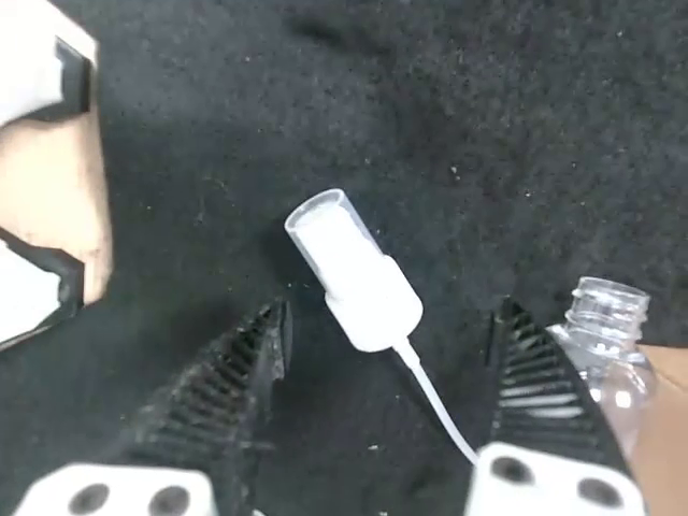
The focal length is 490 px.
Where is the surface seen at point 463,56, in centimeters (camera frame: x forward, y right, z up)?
(13.5, 3.5, 5.4)

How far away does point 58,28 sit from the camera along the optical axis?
0.381 feet

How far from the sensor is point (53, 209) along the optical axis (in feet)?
0.434

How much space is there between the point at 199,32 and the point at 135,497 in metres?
0.107

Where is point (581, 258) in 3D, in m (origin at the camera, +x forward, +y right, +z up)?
(0.154, 0.077, -0.002)

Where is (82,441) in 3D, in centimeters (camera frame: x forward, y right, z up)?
(15.3, -8.0, -5.9)

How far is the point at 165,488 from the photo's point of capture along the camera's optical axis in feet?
0.243

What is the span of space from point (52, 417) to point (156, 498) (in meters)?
0.099

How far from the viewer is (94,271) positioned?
139 mm

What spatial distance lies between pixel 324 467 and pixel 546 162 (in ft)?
0.394

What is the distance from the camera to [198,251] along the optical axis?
141 millimetres

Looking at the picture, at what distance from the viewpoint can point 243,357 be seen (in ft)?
0.357

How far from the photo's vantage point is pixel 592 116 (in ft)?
0.468

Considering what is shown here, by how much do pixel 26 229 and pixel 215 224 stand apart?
0.050 m

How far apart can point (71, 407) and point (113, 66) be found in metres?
0.101

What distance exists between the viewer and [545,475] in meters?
0.075

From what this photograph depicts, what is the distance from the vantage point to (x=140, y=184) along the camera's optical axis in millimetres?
134

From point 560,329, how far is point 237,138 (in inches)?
4.37
